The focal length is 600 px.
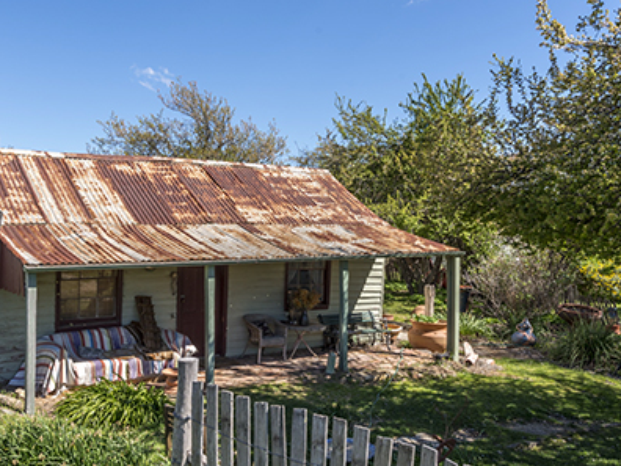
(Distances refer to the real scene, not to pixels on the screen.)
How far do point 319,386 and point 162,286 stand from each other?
3.40 meters

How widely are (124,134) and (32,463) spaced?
3107 centimetres

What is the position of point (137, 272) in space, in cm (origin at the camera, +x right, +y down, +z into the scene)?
(-315, 71, 1054)

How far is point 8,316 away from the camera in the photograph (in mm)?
9248

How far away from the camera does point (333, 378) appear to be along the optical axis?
416 inches

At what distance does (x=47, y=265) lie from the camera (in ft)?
24.6

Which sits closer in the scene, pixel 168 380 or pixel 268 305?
pixel 168 380

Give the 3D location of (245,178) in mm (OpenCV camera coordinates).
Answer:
(-1532, -1263, 13732)

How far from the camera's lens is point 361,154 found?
26.0 meters

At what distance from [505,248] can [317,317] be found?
29.6 feet

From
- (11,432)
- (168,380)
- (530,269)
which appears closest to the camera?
(11,432)

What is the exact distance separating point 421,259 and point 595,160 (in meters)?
15.0

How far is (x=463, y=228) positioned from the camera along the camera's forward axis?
20152mm

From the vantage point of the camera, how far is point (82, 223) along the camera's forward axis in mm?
9940

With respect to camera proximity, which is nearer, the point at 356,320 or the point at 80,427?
the point at 80,427

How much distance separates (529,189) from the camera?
28.5ft

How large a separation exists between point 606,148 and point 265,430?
592cm

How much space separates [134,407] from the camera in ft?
24.5

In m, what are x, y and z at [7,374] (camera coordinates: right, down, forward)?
(-4.91, 2.28, 9.18)

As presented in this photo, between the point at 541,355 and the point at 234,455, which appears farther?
the point at 541,355

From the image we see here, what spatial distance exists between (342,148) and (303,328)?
627 inches

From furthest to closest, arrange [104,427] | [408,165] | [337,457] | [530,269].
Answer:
[408,165], [530,269], [104,427], [337,457]

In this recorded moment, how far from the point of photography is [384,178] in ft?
82.9
